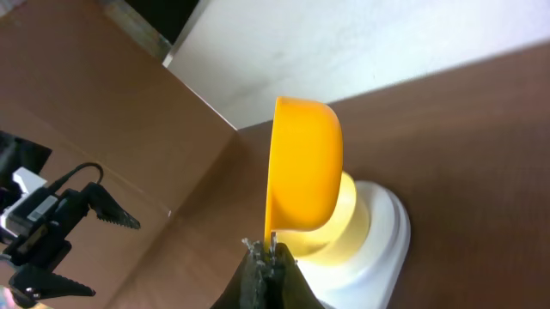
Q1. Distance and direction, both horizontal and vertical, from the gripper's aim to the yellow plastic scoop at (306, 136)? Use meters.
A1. 0.01 to the right and 0.03 up

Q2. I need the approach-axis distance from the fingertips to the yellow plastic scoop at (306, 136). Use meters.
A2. 0.03

